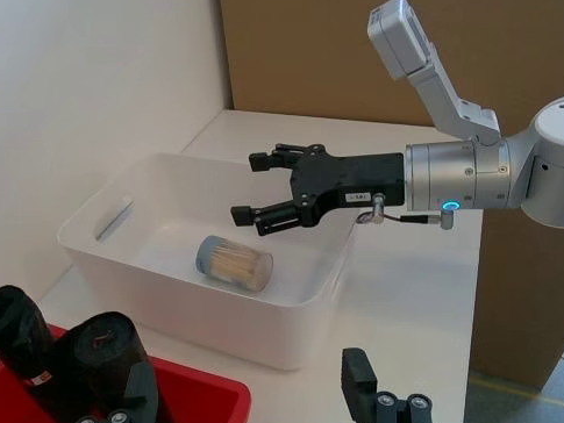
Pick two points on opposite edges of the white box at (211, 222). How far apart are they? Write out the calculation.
Actual size: about 21.5 cm
Edge pixels: (176, 335), (230, 161)
Apparent size = sqrt((230 - 176)^2 + (335 - 161)^2) = 182 px
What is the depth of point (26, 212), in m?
0.546
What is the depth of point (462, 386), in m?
0.421
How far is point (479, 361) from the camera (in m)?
1.081
